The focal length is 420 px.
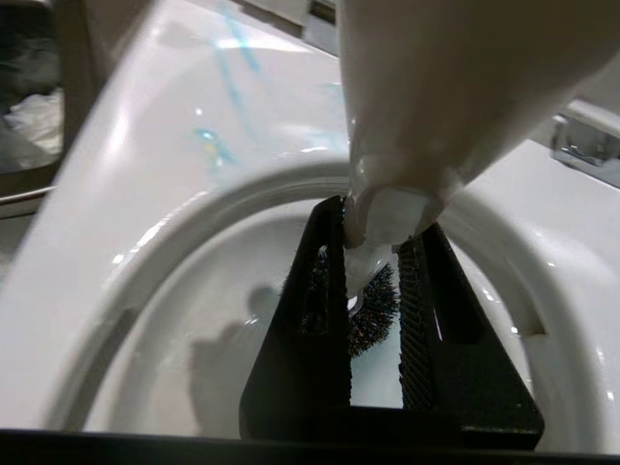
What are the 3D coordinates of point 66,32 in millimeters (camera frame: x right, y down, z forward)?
(-218, -179, 380)

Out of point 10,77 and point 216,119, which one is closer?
point 216,119

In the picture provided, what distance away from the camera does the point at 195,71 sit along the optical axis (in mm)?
239

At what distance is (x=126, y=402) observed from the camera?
26.7cm

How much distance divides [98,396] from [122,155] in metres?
0.14

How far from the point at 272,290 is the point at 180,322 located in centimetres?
7.8

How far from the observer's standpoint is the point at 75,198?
0.712 feet

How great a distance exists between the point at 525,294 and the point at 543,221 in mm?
56

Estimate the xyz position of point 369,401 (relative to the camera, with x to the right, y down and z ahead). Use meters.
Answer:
(0.052, 0.146, 0.359)

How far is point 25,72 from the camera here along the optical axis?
464 mm

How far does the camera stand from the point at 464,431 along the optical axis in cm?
6.7

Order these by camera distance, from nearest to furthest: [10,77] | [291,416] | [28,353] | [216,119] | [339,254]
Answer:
[291,416]
[339,254]
[28,353]
[216,119]
[10,77]

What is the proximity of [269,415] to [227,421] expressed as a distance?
293 millimetres

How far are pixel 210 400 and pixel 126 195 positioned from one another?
0.602 ft

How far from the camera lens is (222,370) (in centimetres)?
33.3

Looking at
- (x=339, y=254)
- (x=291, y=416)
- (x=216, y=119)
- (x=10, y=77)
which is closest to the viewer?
(x=291, y=416)

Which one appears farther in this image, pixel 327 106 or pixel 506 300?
pixel 506 300

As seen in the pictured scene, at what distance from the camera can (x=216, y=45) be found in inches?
9.59

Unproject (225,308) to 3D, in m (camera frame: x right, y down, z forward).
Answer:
(-0.066, 0.058, 0.326)

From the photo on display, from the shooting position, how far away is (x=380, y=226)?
0.317ft

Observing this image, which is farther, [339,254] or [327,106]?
[327,106]

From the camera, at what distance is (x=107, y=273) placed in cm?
21.1

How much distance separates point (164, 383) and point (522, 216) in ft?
0.87
